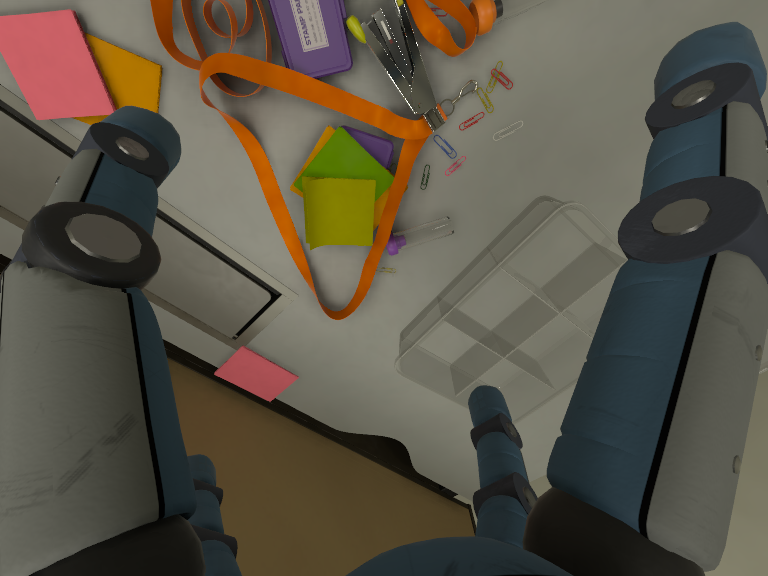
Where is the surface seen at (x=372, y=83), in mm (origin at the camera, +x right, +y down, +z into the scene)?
(-11, -196, 329)

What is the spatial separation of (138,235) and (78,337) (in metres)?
0.03

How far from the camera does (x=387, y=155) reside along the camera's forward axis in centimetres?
35.4

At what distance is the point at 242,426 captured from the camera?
21.25 inches

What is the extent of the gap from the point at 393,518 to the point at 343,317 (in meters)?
0.45

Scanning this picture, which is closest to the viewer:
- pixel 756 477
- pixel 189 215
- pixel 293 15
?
pixel 293 15

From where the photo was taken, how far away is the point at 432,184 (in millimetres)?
387

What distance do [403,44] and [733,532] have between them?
5.250 feet

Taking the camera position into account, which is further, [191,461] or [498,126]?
[498,126]

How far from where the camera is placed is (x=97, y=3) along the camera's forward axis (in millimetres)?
285

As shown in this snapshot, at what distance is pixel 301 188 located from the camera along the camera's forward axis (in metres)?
0.36

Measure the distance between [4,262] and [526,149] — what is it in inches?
25.68

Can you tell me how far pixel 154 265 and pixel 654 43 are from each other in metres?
0.46

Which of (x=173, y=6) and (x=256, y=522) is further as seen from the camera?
(x=256, y=522)

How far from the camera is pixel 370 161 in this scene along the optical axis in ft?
1.15

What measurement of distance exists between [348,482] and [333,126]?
59.0 centimetres

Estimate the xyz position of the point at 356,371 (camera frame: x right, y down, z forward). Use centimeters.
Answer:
(-4.4, 13.3, 54.5)

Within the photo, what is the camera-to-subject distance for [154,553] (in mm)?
38

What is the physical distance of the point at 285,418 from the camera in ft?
2.01

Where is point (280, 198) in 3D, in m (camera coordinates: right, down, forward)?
(-0.116, -0.100, 0.384)

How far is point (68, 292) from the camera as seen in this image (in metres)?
0.05

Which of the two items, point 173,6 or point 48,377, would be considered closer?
point 48,377

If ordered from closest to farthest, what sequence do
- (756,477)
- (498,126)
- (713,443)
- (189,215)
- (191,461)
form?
(713,443)
(191,461)
(498,126)
(189,215)
(756,477)
